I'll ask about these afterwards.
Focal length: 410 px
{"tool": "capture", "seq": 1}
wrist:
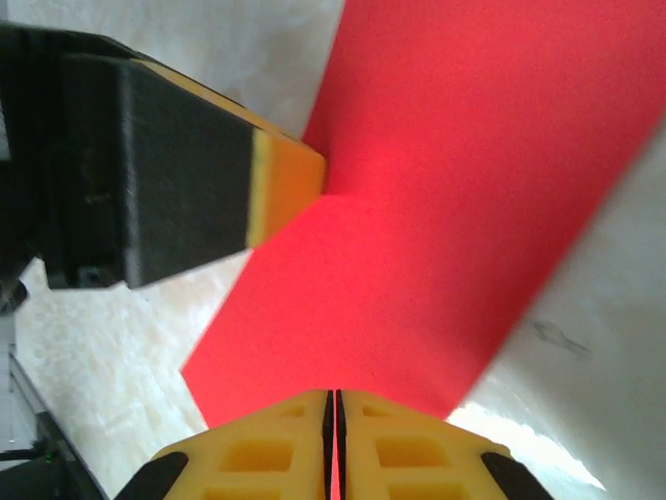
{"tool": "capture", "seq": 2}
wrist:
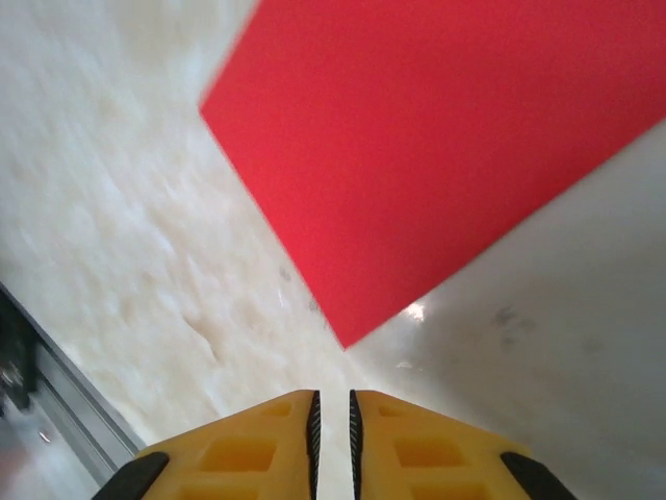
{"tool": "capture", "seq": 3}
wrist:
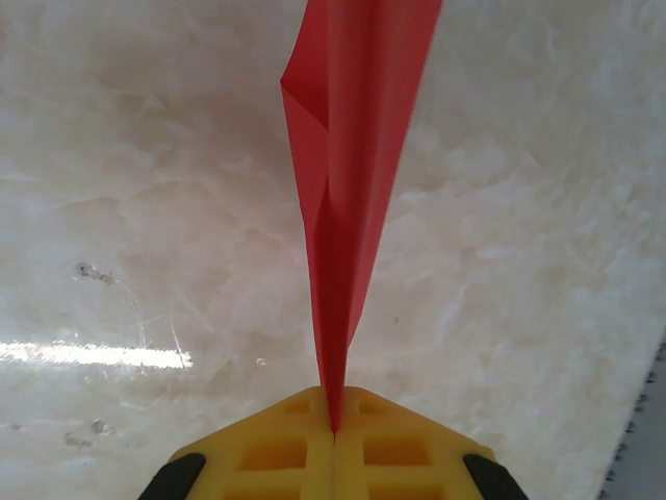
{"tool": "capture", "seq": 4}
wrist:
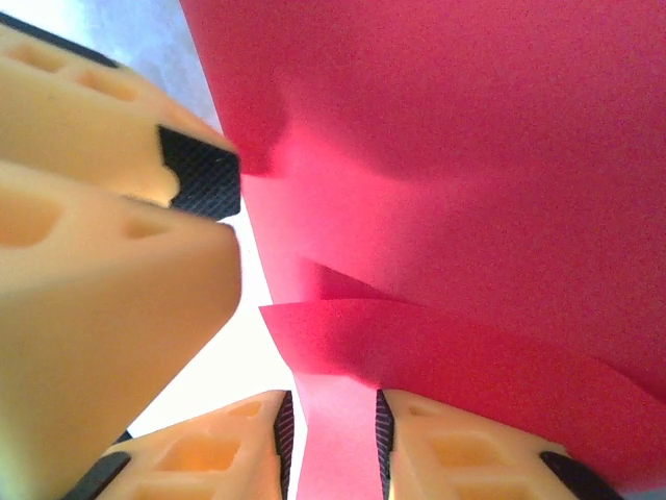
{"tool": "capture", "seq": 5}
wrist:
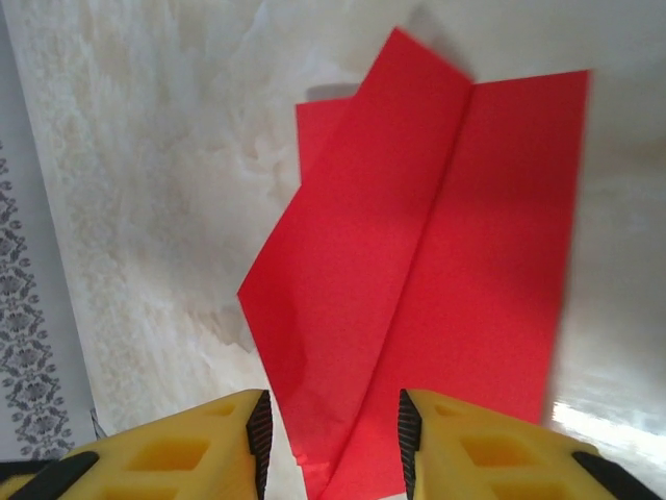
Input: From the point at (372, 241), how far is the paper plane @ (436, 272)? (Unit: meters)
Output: 0.024 m
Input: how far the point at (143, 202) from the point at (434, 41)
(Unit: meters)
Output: 0.262 m
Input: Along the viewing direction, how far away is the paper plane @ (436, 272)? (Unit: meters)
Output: 0.131 m
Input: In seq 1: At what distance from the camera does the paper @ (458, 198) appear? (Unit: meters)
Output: 0.112 m
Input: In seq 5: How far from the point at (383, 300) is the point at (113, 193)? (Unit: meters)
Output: 0.310 m
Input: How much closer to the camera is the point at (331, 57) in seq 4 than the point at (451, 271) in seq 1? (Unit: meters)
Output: 0.043 m
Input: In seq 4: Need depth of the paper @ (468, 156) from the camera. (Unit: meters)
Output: 0.060 m
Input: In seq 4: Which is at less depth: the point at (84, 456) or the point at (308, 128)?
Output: the point at (84, 456)
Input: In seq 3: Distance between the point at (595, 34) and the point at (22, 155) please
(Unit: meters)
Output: 0.294 m
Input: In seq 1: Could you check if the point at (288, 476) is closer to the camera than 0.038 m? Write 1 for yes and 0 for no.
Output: 0
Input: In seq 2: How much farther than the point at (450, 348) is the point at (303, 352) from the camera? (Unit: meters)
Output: 0.030 m
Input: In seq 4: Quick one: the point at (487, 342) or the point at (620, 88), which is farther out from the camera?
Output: the point at (487, 342)
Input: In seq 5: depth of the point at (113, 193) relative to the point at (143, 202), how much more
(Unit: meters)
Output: 0.049 m
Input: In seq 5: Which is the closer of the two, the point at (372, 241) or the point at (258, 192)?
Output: the point at (372, 241)
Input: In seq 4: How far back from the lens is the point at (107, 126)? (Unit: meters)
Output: 0.073 m
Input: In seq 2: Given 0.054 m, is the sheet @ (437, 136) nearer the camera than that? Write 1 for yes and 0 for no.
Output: 0
